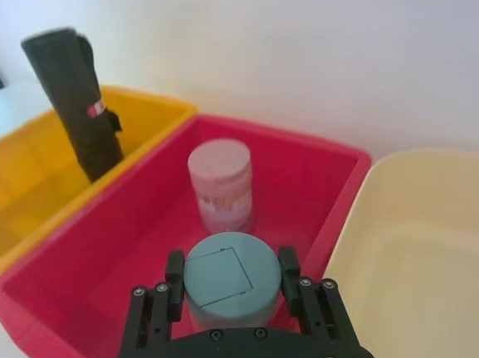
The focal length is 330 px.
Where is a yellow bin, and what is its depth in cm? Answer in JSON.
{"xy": [21, 185], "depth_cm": 37.9}
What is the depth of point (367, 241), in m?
0.266
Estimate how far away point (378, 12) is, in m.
0.259
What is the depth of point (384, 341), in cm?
22.3
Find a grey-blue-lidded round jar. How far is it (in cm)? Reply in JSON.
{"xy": [232, 278], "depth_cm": 15.8}
